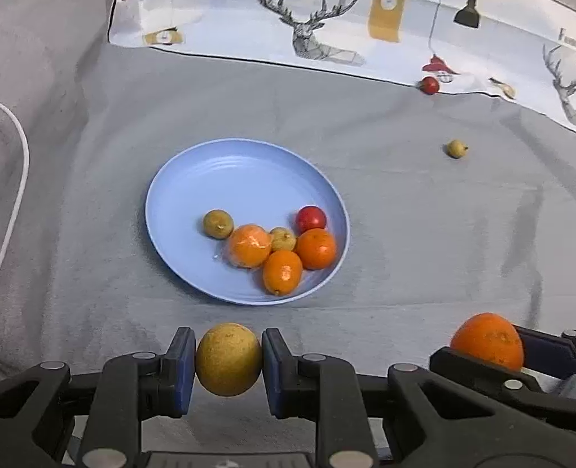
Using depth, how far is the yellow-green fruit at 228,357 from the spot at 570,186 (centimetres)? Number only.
68.1
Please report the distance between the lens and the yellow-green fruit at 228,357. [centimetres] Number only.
12.5
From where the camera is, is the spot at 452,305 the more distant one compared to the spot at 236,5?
nope
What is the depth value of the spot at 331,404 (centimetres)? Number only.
8.0
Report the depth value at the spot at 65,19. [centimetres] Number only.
36.0
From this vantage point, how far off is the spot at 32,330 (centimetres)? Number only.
27.5
